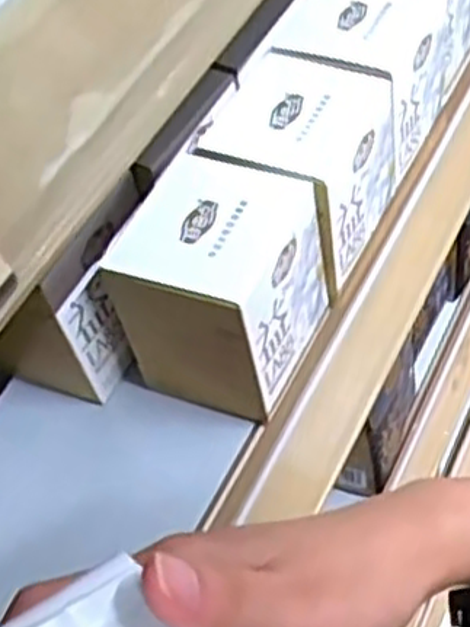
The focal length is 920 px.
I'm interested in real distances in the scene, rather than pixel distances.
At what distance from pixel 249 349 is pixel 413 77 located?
0.164m

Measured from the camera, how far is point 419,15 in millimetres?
442

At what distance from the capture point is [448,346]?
72.4 cm

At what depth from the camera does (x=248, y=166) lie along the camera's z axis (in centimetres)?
38.3

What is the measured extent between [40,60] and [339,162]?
0.737ft

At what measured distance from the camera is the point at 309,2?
455mm

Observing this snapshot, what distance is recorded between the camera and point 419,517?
0.946ft

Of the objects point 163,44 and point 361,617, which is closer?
point 163,44

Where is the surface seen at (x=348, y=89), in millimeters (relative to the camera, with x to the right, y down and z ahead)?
(50, -97, 405)

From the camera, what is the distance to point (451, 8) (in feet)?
1.567

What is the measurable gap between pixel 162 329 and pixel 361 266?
116 millimetres

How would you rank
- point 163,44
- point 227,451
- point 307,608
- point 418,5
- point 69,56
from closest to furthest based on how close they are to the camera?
point 69,56 → point 163,44 → point 307,608 → point 227,451 → point 418,5

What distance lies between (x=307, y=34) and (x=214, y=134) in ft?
0.231

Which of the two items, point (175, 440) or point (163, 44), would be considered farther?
point (175, 440)

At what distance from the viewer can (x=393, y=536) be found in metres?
0.281

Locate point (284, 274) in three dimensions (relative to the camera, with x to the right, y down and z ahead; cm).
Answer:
(2.0, -1.5, 36.4)

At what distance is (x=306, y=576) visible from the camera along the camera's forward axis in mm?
252

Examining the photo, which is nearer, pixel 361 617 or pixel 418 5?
pixel 361 617

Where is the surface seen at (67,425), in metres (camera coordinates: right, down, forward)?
(-0.075, 0.051, 0.419)

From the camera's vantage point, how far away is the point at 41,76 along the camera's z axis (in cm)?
18.1

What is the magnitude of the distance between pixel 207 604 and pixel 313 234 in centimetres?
19.9

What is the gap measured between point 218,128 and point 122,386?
12.3cm

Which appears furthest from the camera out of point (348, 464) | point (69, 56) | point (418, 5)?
point (348, 464)
